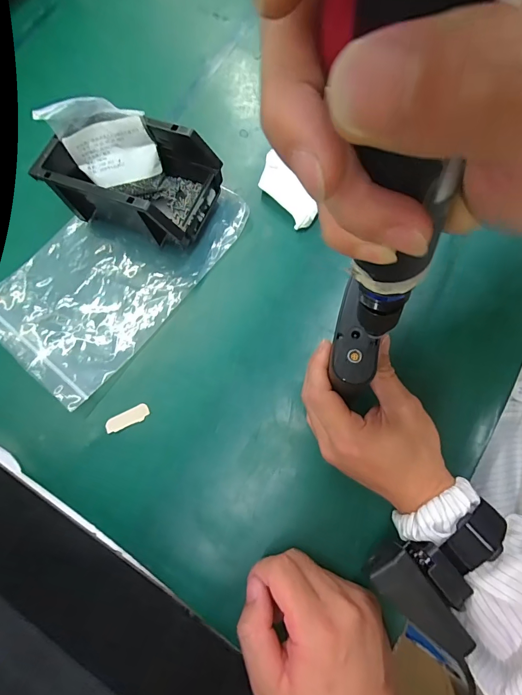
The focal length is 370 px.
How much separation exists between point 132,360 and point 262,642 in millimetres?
253

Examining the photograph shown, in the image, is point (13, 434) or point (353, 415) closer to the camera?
point (353, 415)

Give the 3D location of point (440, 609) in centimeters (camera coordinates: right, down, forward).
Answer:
(11.0, 16.1, 22.2)

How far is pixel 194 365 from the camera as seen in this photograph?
1.177ft

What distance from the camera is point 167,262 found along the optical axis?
40.0 cm

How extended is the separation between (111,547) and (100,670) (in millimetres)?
130

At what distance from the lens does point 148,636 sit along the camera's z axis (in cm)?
23.4

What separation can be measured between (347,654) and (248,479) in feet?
0.450

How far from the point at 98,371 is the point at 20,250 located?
213 millimetres

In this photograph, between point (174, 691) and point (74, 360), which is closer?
point (174, 691)

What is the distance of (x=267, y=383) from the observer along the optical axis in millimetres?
345

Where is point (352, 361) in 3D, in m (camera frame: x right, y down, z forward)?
(0.059, 0.009, 0.235)

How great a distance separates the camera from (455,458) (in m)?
0.310

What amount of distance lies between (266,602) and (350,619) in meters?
0.055

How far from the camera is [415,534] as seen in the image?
24.6 cm

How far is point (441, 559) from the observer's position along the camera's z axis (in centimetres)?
22.9

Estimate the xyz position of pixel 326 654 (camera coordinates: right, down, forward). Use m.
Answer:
(0.039, 0.183, 0.217)

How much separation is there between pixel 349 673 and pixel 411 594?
0.059m

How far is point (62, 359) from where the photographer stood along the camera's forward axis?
14.32 inches

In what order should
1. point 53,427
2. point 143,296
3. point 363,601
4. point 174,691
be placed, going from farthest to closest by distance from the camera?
point 143,296 → point 53,427 → point 363,601 → point 174,691

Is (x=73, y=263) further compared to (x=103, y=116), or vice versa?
(x=73, y=263)

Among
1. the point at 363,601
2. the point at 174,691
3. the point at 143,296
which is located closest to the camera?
the point at 174,691

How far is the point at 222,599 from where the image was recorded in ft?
0.960
